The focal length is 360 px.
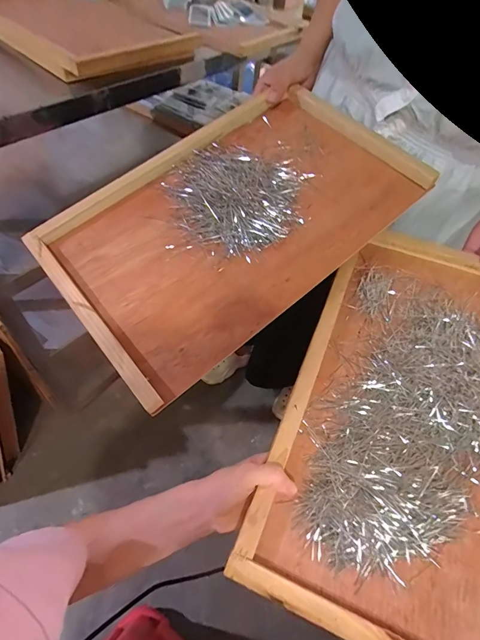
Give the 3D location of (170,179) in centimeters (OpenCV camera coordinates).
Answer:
(-10.4, -20.9, 53.1)

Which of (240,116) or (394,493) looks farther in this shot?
(240,116)

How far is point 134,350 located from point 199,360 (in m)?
0.078

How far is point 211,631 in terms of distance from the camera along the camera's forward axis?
0.956m

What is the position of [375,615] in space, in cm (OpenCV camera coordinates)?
(12.0, 26.3, 31.7)

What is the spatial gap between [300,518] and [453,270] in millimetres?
392

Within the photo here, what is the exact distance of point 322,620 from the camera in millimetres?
300

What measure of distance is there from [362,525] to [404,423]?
0.120m

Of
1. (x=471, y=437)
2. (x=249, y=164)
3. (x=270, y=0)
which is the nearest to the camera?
(x=471, y=437)

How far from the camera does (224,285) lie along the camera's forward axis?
0.448 m

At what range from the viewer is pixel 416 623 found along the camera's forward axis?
31.5cm

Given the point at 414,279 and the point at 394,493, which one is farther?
the point at 414,279

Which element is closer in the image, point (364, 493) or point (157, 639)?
point (364, 493)

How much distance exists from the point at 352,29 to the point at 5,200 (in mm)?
1000

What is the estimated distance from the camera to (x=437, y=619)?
0.316 metres

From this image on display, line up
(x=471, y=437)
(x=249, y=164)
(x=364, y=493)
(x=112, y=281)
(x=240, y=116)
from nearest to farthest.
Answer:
(x=364, y=493) < (x=471, y=437) < (x=112, y=281) < (x=249, y=164) < (x=240, y=116)

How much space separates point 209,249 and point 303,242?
0.124 metres

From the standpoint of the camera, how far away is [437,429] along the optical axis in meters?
0.395

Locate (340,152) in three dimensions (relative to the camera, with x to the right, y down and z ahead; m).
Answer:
(0.152, -0.254, 0.540)

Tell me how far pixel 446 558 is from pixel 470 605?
0.121ft

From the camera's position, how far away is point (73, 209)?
0.485 meters

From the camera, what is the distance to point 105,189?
19.80 inches

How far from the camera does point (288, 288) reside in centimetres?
44.3
